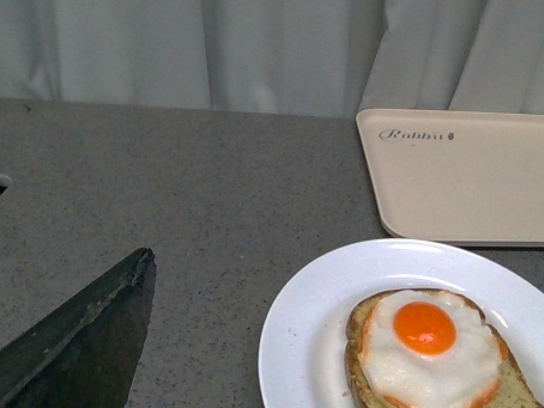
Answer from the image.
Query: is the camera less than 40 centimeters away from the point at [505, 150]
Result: no
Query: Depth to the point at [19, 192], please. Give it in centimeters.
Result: 50.4 centimeters
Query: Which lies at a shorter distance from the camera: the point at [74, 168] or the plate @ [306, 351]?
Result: the plate @ [306, 351]
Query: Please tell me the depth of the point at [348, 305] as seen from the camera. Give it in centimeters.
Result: 35.8 centimeters
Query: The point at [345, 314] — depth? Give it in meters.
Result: 0.354 meters
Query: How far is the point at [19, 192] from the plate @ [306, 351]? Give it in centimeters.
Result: 35.1 centimeters
